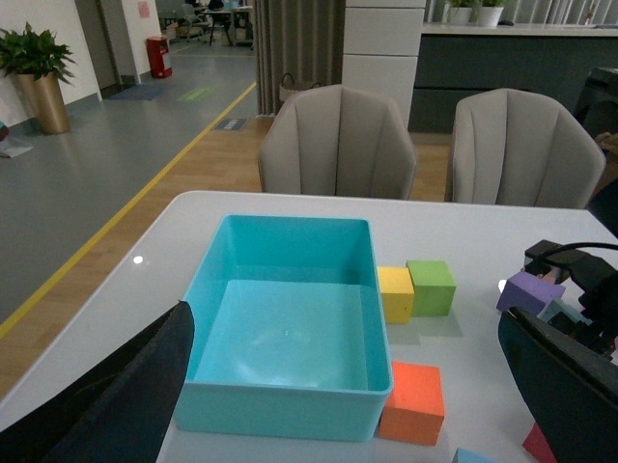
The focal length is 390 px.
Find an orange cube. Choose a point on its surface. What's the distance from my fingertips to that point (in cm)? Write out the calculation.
Where the fingertips would meet: at (342, 318), depth: about 10.2 cm
Orange cube: at (412, 415), depth: about 39.1 cm
Ahead = object depth - fingertip depth = 39.1 - 10.2 = 28.9 cm
Right of the fingertips: about 9.8 cm
Down from the fingertips: about 16.1 cm
Straight-line distance = sqrt(ahead^2 + right^2 + down^2) = sqrt(28.9^2 + 9.8^2 + 16.1^2) = 34.5 cm
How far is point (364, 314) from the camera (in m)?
0.560
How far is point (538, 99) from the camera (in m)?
1.032
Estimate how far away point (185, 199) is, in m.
0.931
